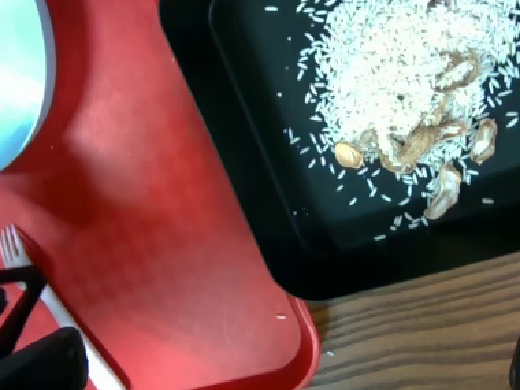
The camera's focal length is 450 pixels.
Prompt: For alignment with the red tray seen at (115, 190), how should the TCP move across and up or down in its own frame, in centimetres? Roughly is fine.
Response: 12 centimetres left; 5 centimetres down

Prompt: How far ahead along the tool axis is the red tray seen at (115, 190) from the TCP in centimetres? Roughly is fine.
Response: 19 centimetres

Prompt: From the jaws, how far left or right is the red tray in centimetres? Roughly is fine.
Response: 12 centimetres left

